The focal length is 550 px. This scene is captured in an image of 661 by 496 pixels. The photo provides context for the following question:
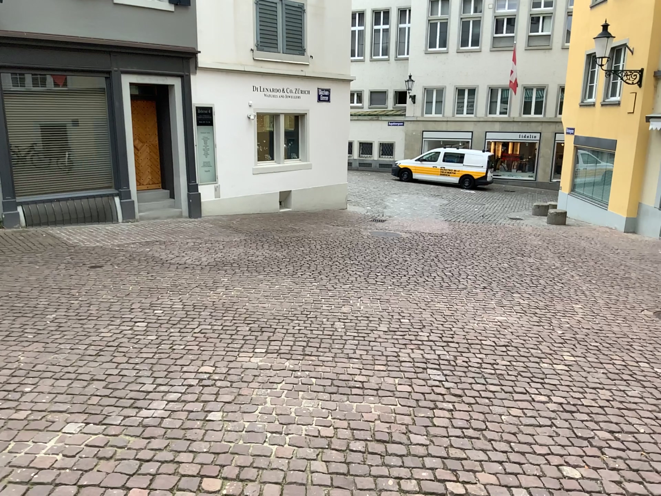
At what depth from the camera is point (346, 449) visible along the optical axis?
9.52 feet

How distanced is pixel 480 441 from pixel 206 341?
245cm

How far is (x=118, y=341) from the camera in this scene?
15.0ft

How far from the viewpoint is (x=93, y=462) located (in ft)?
8.70

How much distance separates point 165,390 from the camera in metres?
3.53

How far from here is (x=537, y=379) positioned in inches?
162

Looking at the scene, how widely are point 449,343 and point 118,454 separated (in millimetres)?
3017

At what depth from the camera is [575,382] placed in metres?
4.11

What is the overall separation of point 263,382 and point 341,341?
1240mm

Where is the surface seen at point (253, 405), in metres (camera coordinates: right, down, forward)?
(-0.44, 0.96, 3.35)

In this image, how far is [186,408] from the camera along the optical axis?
3.27 m

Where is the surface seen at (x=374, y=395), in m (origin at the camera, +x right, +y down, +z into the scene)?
(0.32, 0.96, 3.61)

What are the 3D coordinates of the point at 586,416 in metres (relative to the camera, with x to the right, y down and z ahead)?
(1.67, 1.07, 3.53)

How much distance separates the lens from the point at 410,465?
2797 mm

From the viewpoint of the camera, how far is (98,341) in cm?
456

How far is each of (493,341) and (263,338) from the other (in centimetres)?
207

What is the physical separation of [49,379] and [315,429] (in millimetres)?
1847
